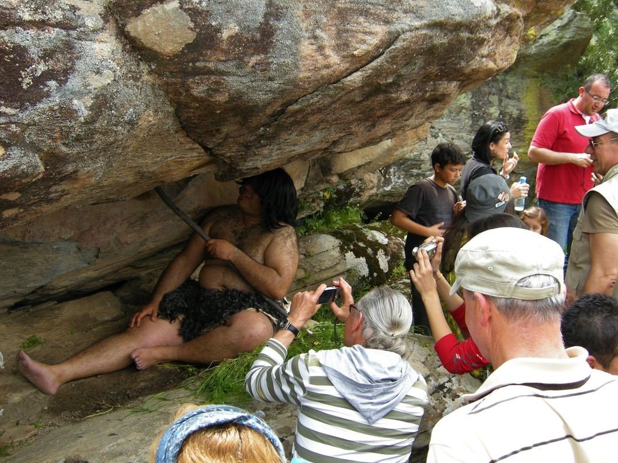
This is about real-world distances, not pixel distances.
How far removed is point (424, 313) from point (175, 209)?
2.25 meters

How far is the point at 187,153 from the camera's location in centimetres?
317

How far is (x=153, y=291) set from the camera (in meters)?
4.68

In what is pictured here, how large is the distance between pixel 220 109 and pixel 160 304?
219 cm

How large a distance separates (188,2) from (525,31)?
261 cm

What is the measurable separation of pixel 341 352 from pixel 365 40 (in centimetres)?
160

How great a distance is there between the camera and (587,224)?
363cm

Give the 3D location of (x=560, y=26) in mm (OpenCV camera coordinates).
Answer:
(3864, -3147, 8652)

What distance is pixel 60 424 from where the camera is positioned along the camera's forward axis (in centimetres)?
378

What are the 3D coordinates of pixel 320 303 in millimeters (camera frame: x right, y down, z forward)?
(73, 447, 3509)

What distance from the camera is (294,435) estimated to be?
3.28m

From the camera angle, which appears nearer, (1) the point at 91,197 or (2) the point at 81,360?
(1) the point at 91,197

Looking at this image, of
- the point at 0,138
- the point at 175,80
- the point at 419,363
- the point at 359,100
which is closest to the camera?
the point at 0,138

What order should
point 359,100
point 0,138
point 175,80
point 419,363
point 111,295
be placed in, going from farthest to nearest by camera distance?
1. point 111,295
2. point 419,363
3. point 359,100
4. point 175,80
5. point 0,138

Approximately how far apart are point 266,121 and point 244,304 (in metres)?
1.73

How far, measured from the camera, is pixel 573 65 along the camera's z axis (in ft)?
29.3

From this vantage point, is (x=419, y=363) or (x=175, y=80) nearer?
(x=175, y=80)

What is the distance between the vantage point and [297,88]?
9.57 ft

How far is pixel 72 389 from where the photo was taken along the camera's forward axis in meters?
4.04

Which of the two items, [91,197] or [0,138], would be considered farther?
[91,197]

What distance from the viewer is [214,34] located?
8.56 feet

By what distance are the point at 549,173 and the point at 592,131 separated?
192cm

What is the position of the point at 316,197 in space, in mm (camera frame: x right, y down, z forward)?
(80, -384, 6348)
